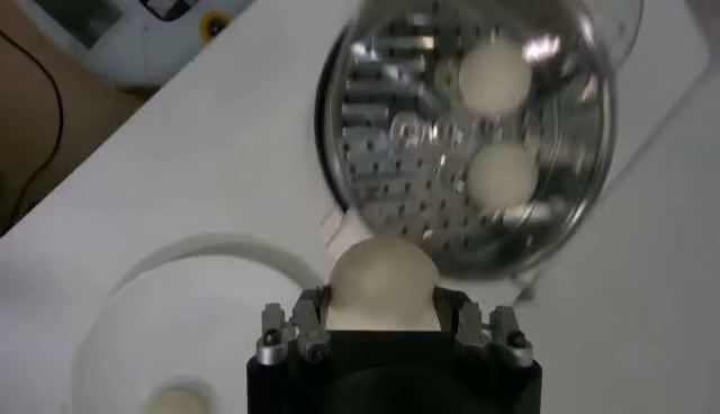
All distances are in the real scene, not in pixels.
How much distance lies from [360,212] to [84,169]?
1.122 feet

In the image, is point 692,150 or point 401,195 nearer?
point 401,195

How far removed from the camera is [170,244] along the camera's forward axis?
1.531 feet

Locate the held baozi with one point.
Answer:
(380, 284)

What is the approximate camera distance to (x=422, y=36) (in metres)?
0.381

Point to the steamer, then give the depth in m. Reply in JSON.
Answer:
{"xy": [371, 169], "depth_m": 0.385}

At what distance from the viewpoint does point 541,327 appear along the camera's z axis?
0.634 meters

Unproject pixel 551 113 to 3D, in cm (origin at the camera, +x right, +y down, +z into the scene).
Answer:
(20.7, -10.6, 40.5)

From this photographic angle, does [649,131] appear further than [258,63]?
Yes

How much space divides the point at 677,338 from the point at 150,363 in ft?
3.051

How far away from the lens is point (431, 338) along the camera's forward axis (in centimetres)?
15.7

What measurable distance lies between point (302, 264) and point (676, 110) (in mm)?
730

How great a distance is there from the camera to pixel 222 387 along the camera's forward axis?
49.9 centimetres

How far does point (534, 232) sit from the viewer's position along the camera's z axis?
39.8 cm

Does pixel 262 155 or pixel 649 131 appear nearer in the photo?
pixel 262 155

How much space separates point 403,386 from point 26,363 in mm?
533

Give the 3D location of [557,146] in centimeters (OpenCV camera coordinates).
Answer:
(21.3, -6.8, 40.4)

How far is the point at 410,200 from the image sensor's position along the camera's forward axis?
0.400 m

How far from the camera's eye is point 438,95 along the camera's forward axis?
0.397m
